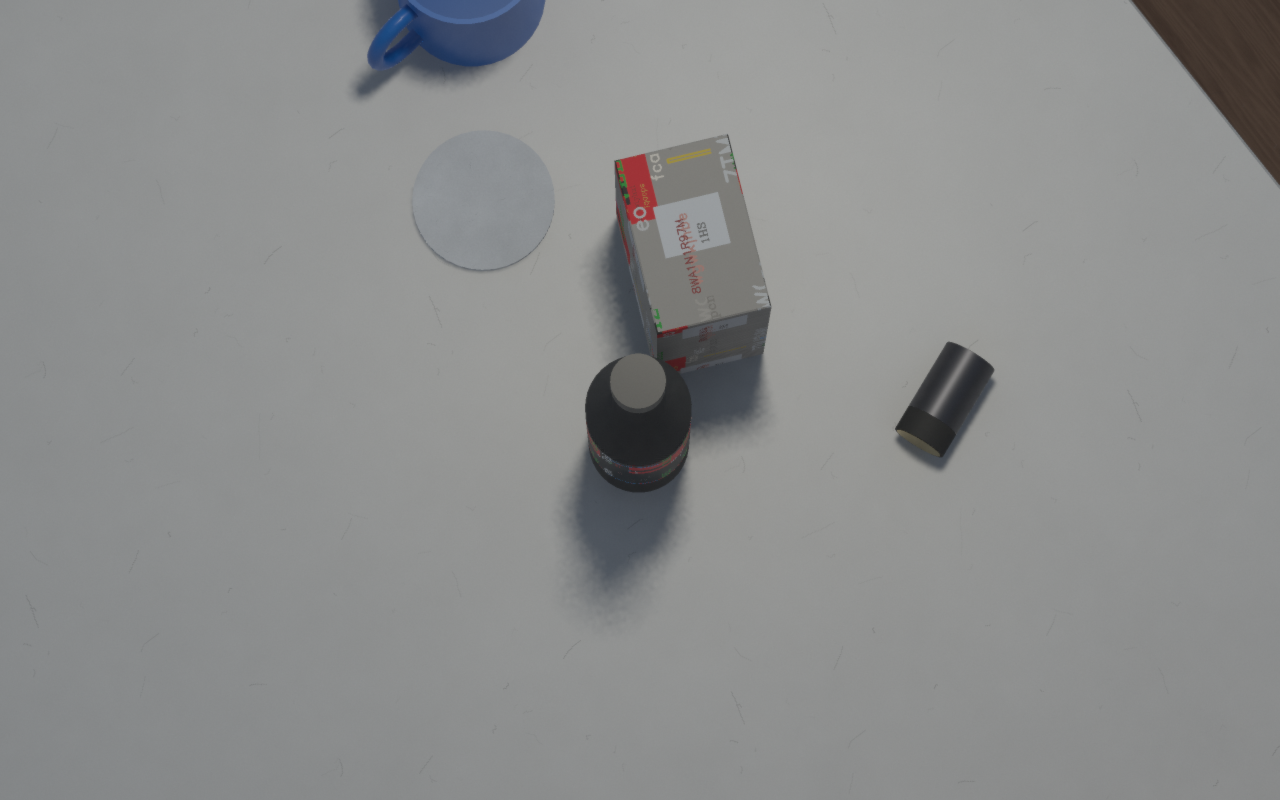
1. Estimate how far from the lens the bottle at pixel column 638, row 423 is.
7.2 feet
2. depth of the mug at pixel column 457, row 31
7.6 feet
3. The mug at pixel column 457, row 31 to the battery at pixel column 944, row 399, how far?
1.2 feet
4. Give me the depth of the coaster at pixel column 483, row 200.
7.8 feet
5. Guess how far the battery at pixel column 944, row 399 is from the lens.
7.7 feet
